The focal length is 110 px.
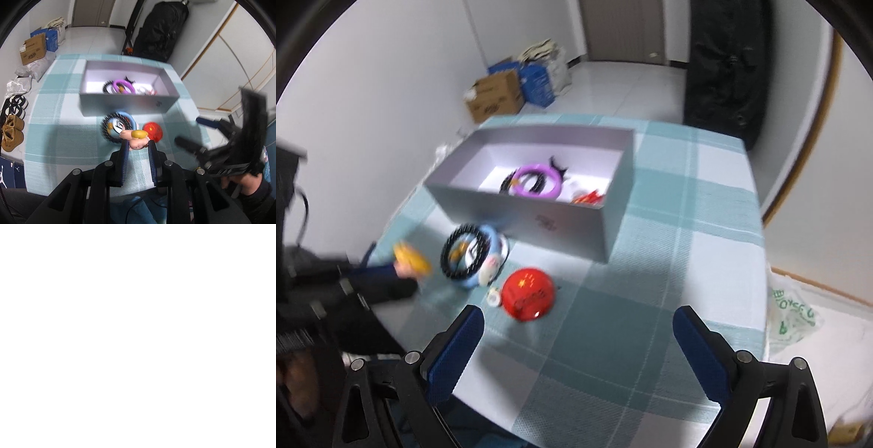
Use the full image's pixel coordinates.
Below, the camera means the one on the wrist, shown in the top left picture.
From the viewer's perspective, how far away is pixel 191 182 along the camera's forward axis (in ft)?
0.20

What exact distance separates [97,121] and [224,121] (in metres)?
0.26

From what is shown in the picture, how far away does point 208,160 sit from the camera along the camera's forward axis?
10.2 cm

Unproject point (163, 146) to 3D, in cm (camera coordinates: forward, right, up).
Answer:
(20.0, 5.1, -5.7)

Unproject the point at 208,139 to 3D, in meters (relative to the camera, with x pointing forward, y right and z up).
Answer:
(0.252, 0.204, -0.063)

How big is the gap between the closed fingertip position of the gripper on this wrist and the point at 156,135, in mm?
79

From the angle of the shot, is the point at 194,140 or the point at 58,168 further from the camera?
the point at 194,140

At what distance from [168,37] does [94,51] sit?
97.4 cm

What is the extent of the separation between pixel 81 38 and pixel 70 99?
1.62m

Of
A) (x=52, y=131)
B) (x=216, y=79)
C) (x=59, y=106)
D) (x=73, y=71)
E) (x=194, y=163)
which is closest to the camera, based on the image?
(x=52, y=131)

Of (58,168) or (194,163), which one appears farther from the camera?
(194,163)

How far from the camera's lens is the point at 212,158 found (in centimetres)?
10.2

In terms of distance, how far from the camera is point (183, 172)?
0.229 feet

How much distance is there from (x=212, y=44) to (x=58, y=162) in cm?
61.0

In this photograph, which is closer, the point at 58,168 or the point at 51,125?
the point at 58,168

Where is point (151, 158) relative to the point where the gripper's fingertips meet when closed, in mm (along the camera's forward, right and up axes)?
(-43, 12, -1)

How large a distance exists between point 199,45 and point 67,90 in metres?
0.50

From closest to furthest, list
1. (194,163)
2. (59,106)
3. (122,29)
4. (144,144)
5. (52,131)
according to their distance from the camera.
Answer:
(144,144) → (52,131) → (59,106) → (194,163) → (122,29)

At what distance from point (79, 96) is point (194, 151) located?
17.5cm

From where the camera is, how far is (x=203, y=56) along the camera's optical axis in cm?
35.5

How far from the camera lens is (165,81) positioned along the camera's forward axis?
0.769 feet

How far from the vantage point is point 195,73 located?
454 millimetres

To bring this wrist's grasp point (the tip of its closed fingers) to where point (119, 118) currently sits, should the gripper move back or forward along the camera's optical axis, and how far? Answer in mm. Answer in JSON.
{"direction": "forward", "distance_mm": 54}

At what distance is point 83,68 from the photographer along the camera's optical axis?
24.1 cm

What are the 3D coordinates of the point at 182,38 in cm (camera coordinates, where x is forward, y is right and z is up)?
(39.3, 23.1, 40.2)

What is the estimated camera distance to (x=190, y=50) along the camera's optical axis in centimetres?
37.4

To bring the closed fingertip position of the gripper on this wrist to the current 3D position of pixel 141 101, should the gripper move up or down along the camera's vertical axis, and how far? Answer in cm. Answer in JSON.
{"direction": "up", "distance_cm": 6.2}
